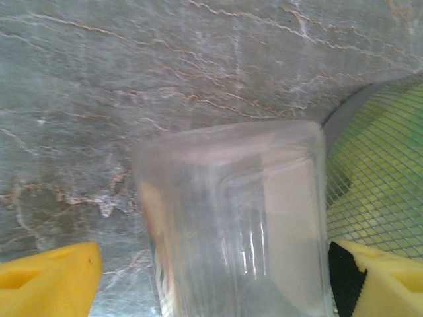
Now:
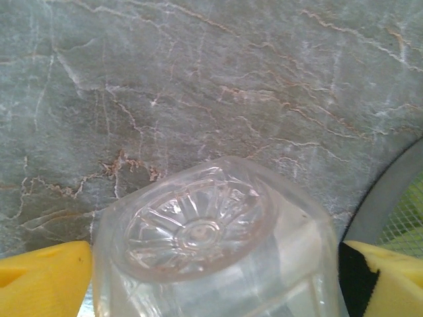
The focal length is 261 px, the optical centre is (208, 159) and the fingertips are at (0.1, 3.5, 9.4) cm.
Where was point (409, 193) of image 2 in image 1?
[335, 158]
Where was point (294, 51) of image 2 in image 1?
[188, 43]
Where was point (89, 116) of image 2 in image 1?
out of view
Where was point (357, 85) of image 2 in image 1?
[264, 66]
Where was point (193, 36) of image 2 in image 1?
[71, 45]
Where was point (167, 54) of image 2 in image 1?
[45, 68]
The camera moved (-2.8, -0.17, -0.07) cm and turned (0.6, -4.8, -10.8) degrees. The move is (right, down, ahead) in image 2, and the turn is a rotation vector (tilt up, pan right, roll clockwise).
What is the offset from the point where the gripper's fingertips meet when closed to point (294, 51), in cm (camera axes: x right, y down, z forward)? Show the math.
Match in image 1: (188, 43)
Lens distortion: small
Without the rotation = (188, 43) rotated by (-0.6, 4.8, 10.8) degrees = (232, 47)
Parallax in x = 232 - 294 = -62 px
Pixels from centre = 232 - 208 = 24 px
Depth = (focal length * move right - pixels from centre * move ahead) / parallax = (261 * (-2.8) - 24 * (-0.07)) / (-62) = (-730.8 - (-1.68)) / (-62) = -729.12 / (-62) = 11.8 cm
Right of the camera = (x - centre x) * depth / focal length = (294 - 208) * 11.8 / 261 = 3.9 cm
Down from the camera = (y - centre y) * depth / focal length = (51 - 159) * 11.8 / 261 = -4.9 cm
From the fingertips = (right, down, depth) - fingertips = (3.9, -4.9, 11.8) - (0.1, 3.5, 9.4) = (3.8, -8.4, 2.4) cm
Between the fingers? no
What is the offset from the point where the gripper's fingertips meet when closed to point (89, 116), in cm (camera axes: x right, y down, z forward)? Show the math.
Match in image 1: out of view, so can't triangulate
Depth by eye: about 9.3 cm
Right of the camera = (x - centre x) * depth / focal length = (89 - 208) * 9.3 / 261 = -4.2 cm
Down from the camera = (y - centre y) * depth / focal length = (116 - 159) * 9.3 / 261 = -1.5 cm
From the fingertips = (right, down, depth) - fingertips = (-4.2, -1.5, 9.3) - (0.1, 3.5, 9.4) = (-4.3, -5.0, -0.1) cm
Between the fingers? no
